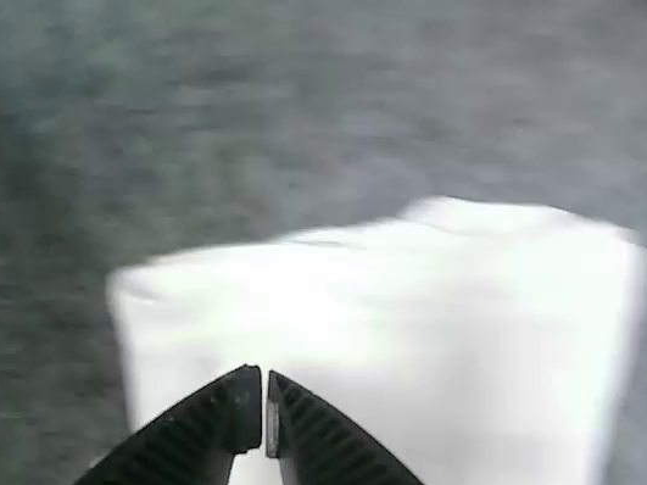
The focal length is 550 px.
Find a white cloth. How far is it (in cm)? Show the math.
Position in the image: (466, 328)
Opposite edges: (112, 305), (615, 413)
Size in pixels = √((615 − 112)² + (413 − 305)²) = 514 px
Actual size ≈ 17.6 cm
Distance = focal length × actual size / size in pixels = 550 × 17.6 / 514 = 18.8 cm
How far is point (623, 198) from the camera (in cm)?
18.0
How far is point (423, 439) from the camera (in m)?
0.186
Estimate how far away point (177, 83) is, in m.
0.151
